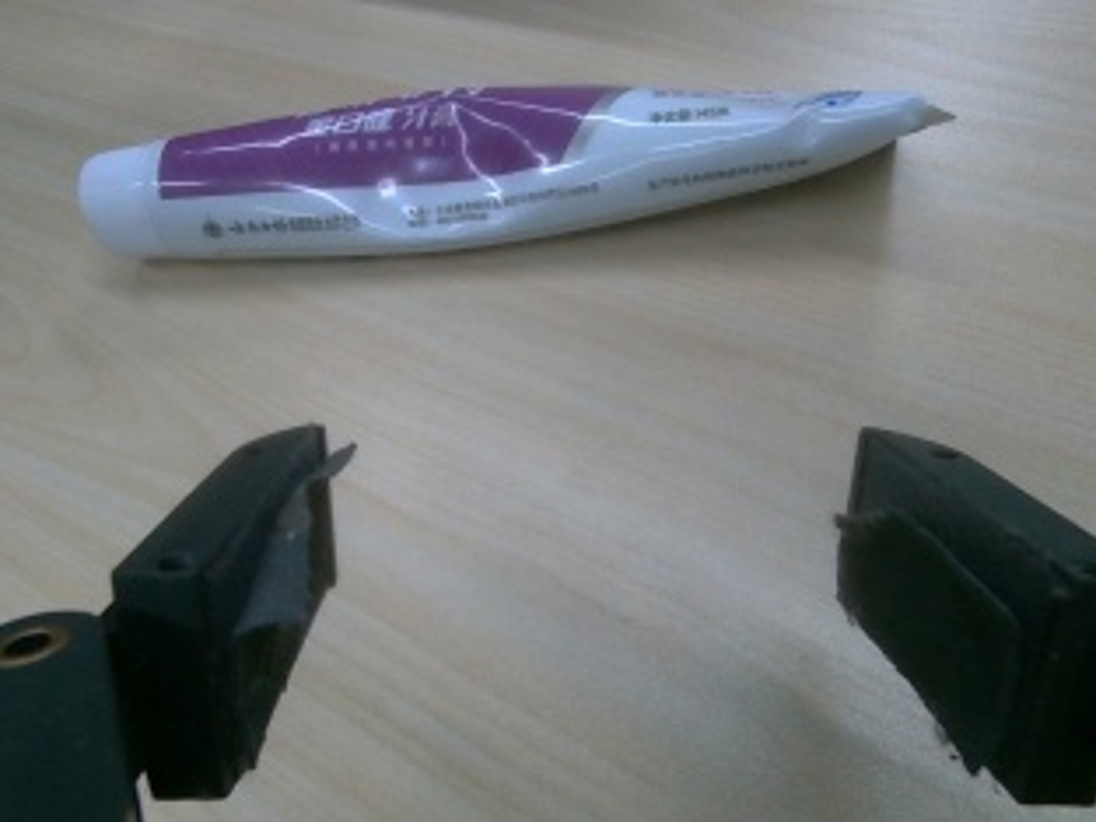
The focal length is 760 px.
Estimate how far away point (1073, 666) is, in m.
0.063
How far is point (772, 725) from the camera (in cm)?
12.4
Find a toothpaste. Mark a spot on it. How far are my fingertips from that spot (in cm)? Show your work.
Where the fingertips would meet: pixel (576, 463), depth ≈ 11.2 cm
Toothpaste: pixel (477, 162), depth ≈ 17.5 cm
Ahead = object depth − fingertip depth = 17.5 − 11.2 = 6.3 cm
Right of the fingertips ≈ -1.8 cm
Down from the fingertips ≈ -6.6 cm
Distance = √(ahead² + right² + down²) = √(6.3² + (-1.8)² + (-6.6)²) = 9.3 cm
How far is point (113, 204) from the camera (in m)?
0.188
